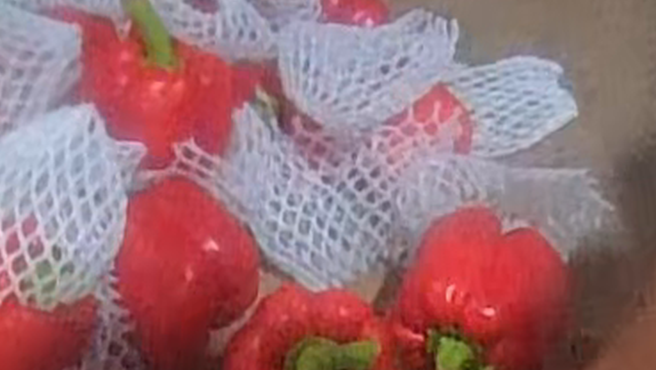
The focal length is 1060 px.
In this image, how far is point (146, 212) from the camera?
573mm

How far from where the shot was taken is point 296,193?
65.9 cm

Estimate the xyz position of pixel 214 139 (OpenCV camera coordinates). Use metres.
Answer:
(-0.065, -0.026, 0.605)

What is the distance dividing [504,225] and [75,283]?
260 mm

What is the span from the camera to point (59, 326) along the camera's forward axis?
0.543 meters

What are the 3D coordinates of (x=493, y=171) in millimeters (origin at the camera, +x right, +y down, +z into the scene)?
(100, -8, 653)

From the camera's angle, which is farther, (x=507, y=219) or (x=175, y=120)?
(x=507, y=219)

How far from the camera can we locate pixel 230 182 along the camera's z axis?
0.628m

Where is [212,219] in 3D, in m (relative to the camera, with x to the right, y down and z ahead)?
(-0.067, 0.020, 0.615)

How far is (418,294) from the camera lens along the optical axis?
0.599 m

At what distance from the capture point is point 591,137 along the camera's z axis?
78.3 cm

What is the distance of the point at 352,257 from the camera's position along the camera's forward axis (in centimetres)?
67.0

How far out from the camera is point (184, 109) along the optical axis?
1.926ft

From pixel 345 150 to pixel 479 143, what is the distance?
0.129 m

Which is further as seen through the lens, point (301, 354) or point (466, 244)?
point (466, 244)

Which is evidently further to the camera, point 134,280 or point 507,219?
point 507,219

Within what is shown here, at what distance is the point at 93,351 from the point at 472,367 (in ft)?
0.683

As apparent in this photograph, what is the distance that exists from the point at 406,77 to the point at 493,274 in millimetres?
122

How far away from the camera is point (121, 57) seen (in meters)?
0.618

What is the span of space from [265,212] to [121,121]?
116mm

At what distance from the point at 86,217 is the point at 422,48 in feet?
0.712
